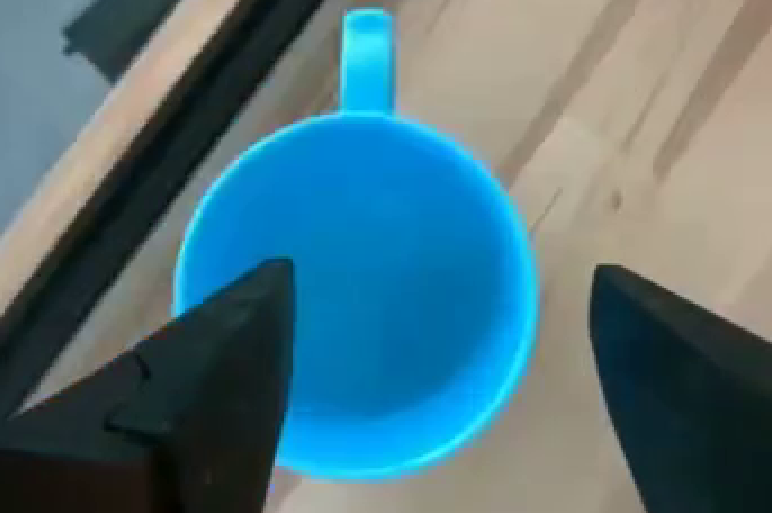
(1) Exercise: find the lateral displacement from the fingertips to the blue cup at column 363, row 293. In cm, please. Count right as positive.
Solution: -1.7
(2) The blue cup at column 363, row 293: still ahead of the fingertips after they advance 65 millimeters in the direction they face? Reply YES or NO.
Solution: YES
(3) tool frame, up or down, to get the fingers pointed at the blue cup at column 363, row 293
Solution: down
